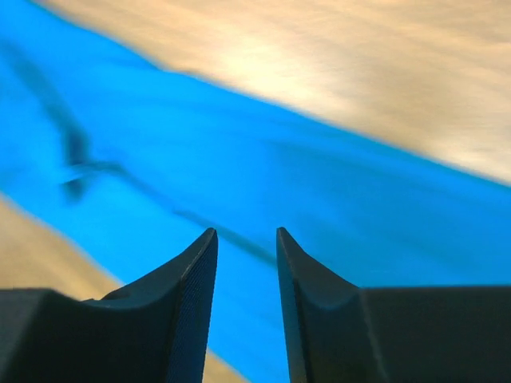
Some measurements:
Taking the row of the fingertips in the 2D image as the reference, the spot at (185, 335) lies below it.
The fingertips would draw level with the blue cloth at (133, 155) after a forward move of 122 millimeters.
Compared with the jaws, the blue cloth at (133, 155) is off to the left.
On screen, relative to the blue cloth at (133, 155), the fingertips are lower.
